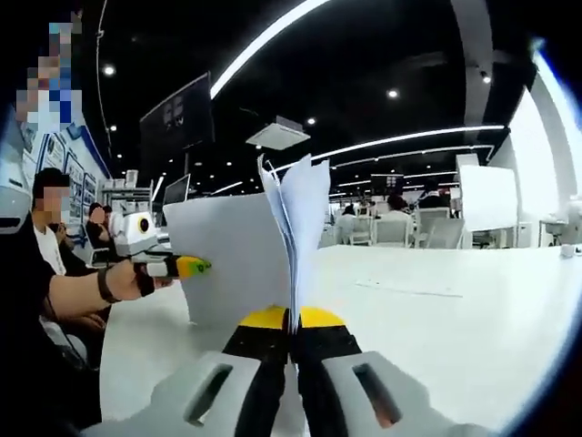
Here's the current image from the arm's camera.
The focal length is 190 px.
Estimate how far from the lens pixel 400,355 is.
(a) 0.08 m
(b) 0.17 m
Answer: (b)
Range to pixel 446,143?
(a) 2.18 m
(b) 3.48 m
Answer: (b)
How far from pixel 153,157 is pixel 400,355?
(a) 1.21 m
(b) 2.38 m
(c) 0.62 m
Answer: (a)
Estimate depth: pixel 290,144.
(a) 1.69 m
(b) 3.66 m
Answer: (b)
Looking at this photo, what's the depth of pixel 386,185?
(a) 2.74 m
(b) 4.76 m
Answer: (a)
